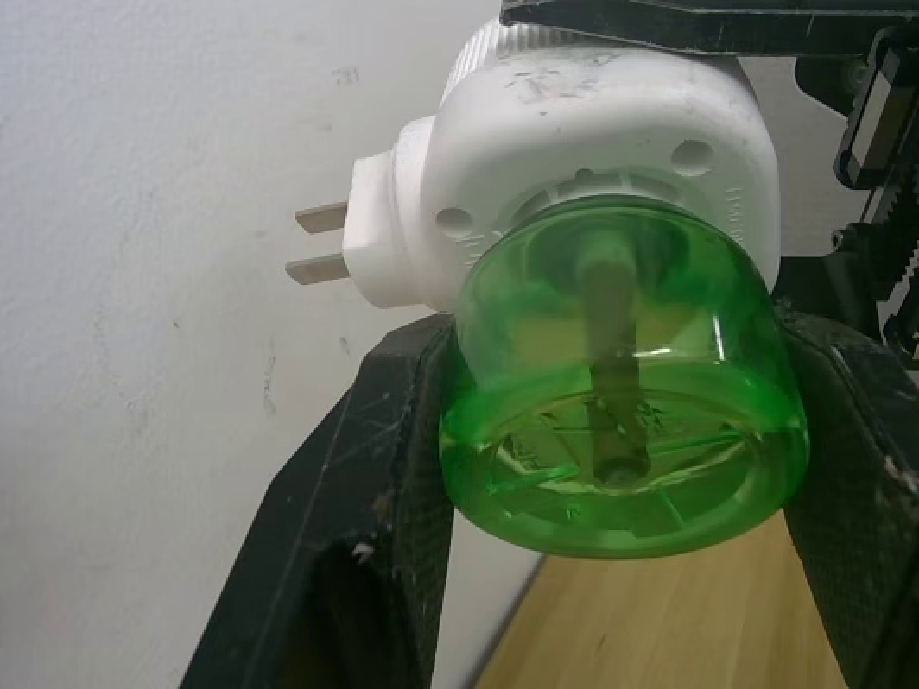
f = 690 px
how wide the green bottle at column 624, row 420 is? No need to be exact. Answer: Somewhere near 37mm.
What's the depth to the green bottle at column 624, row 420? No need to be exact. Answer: I'd estimate 73mm.
